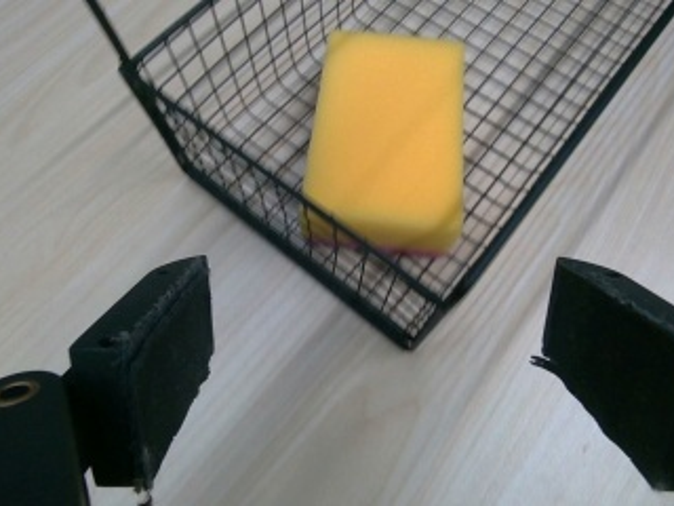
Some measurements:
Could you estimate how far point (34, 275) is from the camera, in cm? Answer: 22.1
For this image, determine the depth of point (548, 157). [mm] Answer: 239
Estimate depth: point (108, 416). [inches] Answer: 2.5
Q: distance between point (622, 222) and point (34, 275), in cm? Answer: 29.0
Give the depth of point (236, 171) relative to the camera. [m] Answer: 0.240
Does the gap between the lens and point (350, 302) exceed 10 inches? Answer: no
